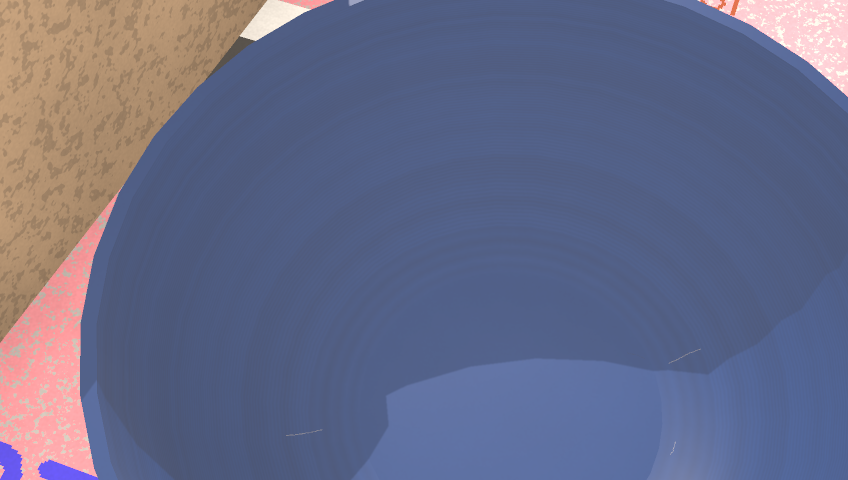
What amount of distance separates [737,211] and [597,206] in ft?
0.107

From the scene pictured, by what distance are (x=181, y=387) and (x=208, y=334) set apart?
0.015 metres

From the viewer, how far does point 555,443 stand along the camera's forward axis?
273mm

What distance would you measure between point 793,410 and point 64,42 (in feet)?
0.556

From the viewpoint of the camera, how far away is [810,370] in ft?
0.858

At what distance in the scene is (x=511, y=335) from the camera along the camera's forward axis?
285 millimetres

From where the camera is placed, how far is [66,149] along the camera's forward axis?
280mm

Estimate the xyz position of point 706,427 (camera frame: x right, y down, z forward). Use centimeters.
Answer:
(6.1, 4.1, 27.2)

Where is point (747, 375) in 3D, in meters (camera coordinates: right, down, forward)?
(0.070, 0.029, 0.272)

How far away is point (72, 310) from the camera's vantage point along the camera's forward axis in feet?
0.965

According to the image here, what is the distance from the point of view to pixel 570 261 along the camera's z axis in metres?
0.293

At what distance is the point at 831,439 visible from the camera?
251mm

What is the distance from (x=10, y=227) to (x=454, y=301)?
3.92 inches

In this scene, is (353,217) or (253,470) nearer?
(253,470)

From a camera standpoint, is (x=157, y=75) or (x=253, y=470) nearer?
(x=253, y=470)

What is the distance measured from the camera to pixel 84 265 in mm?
300

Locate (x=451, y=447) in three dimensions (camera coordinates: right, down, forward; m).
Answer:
(0.006, 0.045, 0.272)

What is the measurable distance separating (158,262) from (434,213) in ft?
0.230

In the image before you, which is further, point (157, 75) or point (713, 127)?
point (157, 75)

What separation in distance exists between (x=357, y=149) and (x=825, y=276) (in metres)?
0.105

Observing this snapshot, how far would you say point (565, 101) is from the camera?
0.287 meters
